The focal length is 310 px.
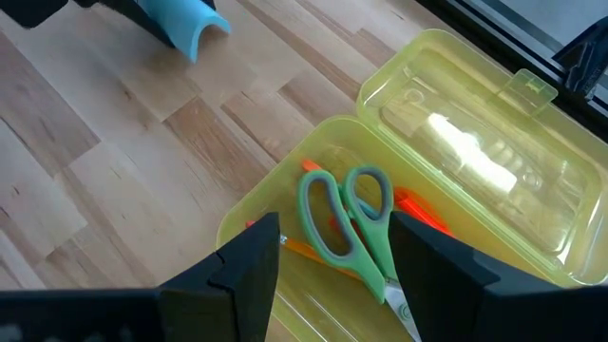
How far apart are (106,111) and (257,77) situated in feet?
0.424

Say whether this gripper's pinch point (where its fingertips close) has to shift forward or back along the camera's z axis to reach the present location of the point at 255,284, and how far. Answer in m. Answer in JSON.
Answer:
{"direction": "back", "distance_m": 0.037}

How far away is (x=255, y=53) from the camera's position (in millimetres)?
285

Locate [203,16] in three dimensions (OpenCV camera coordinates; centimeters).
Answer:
(-8.4, -12.2, 24.0)

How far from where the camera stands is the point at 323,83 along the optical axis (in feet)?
0.921

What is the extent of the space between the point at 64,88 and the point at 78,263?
0.149m

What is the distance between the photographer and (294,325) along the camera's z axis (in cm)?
21.3

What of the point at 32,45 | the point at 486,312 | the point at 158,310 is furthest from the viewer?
the point at 32,45

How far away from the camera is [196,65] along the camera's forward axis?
0.903ft

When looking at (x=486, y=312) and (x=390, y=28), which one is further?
(x=390, y=28)

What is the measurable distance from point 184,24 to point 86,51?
104mm

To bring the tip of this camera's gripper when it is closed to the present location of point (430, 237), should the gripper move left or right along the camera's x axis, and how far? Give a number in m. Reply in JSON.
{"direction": "right", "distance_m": 0.022}

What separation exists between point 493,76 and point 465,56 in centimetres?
3.3

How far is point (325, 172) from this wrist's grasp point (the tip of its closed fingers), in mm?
121

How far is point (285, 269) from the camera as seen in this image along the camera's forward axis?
225mm

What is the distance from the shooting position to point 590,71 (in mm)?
274

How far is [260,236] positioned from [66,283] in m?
0.208

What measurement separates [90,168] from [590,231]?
410 mm

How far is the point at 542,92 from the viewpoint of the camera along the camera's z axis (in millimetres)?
274

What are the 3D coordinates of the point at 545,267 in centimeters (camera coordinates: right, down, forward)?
(18.7, 7.6, 24.2)

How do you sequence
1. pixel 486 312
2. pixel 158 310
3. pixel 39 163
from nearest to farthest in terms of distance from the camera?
1. pixel 158 310
2. pixel 486 312
3. pixel 39 163

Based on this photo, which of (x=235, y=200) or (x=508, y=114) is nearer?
(x=235, y=200)

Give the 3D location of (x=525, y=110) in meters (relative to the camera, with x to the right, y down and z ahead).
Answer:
(0.202, -0.058, 0.287)

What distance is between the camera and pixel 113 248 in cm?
21.9

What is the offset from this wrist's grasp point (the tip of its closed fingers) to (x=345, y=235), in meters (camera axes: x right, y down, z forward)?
(0.013, 0.025, 0.101)

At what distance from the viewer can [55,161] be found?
0.236 m

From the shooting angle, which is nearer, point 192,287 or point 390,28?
point 192,287
